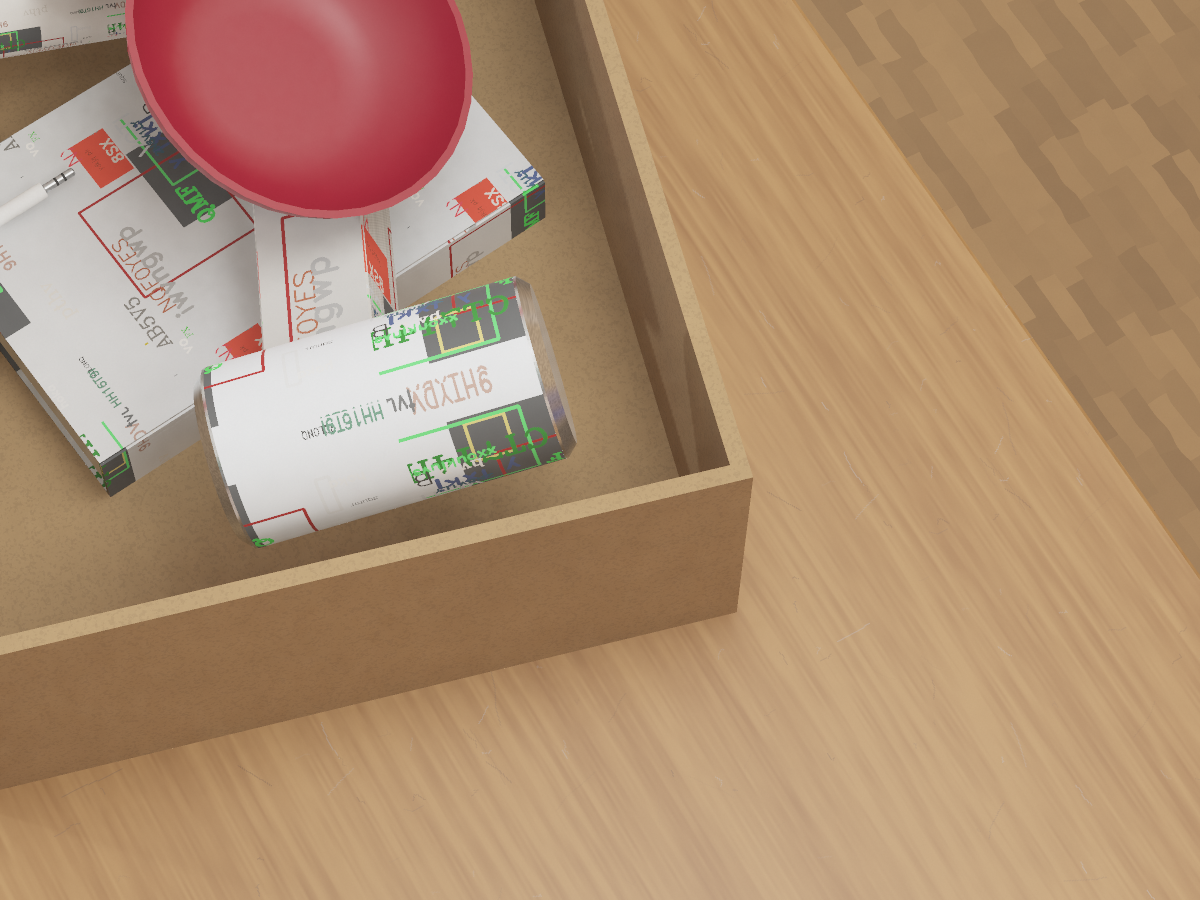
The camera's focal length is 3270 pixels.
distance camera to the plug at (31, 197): 4.2 feet
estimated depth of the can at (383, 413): 3.6 feet
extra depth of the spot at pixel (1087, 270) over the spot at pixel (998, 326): 2.5 feet
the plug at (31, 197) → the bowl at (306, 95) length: 0.4 feet
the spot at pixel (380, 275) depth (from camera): 4.0 feet
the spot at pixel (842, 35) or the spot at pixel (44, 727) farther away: the spot at pixel (842, 35)
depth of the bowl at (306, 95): 4.1 feet
